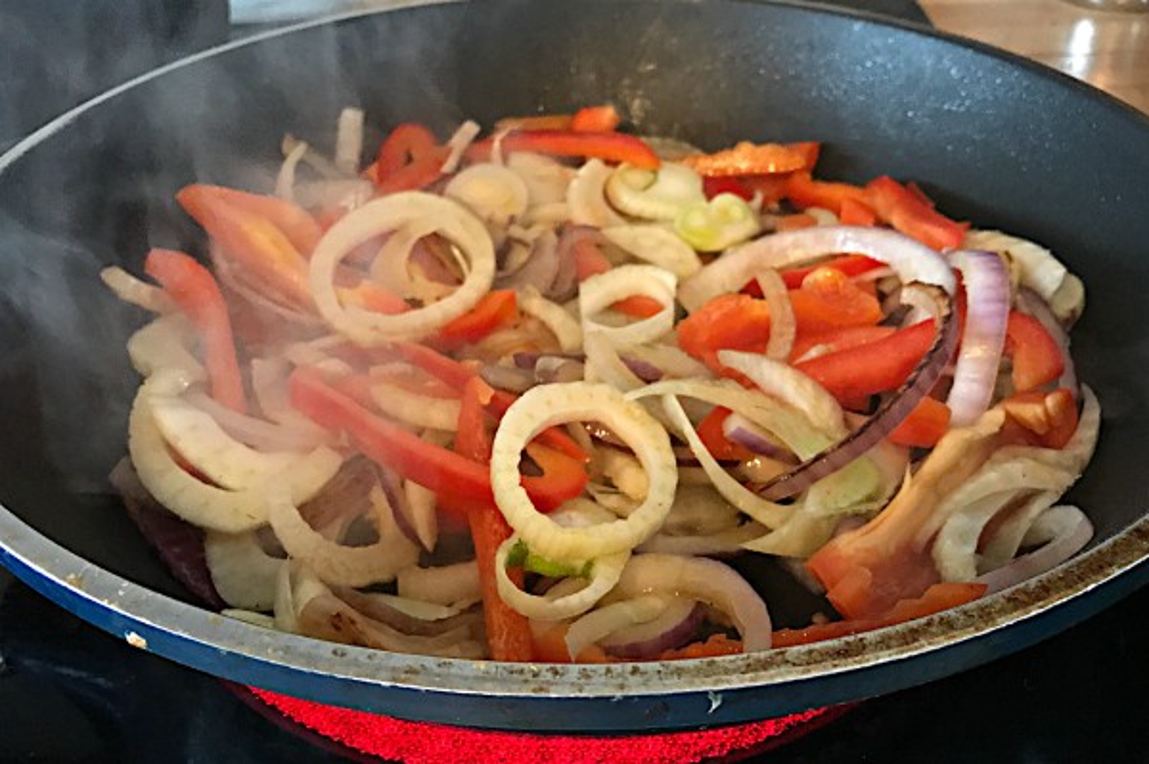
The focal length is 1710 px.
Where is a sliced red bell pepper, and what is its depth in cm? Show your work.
Position in the image: (428, 456)
Edges: (293, 403), (569, 498)
Size in pixels = sqrt((569 - 293)**2 + (498 - 403)**2) = 292 px
Physical size ~ 6.6 cm
Depth = focal length * physical size / size in pixels = 1710 * 6.6 / 292 = 38.7 cm
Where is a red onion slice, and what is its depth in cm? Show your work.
Position in the image: (881, 414)
Edges: (776, 500), (956, 322)
Size in pixels = sqrt((956 - 776)**2 + (500 - 322)**2) = 253 px
Physical size ~ 5.7 cm
Depth = focal length * physical size / size in pixels = 1710 * 5.7 / 253 = 38.5 cm
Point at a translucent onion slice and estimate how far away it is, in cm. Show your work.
Position in the image: (812, 249)
Edges: (678, 286), (937, 253)
Size in pixels = sqrt((937 - 678)**2 + (286 - 253)**2) = 261 px
Physical size ~ 6.9 cm
Depth = focal length * physical size / size in pixels = 1710 * 6.9 / 261 = 45.2 cm
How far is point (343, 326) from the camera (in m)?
0.43
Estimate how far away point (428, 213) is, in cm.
45.9
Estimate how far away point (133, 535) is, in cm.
38.2
